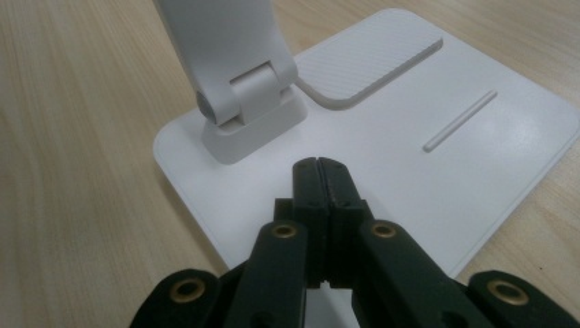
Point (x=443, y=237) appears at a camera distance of 10.8 cm.
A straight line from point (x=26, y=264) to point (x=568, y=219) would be 22.3 cm long.
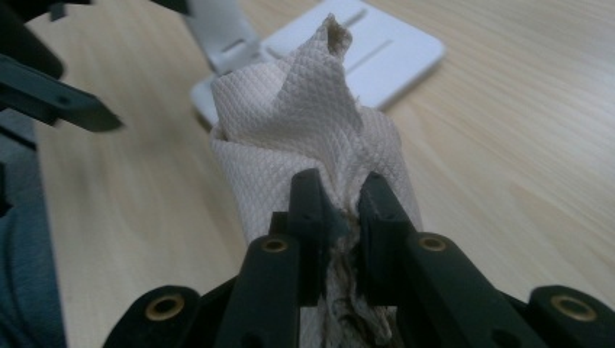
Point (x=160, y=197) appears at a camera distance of 22.1 cm.
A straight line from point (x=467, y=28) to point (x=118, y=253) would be 31.3 cm long.
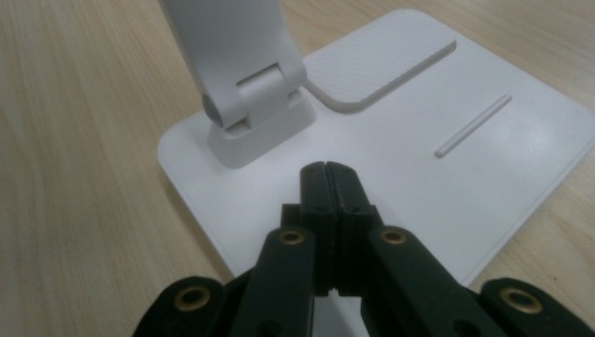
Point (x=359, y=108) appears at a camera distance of 13.9 cm.
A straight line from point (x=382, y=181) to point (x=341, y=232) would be 5.2 cm long.
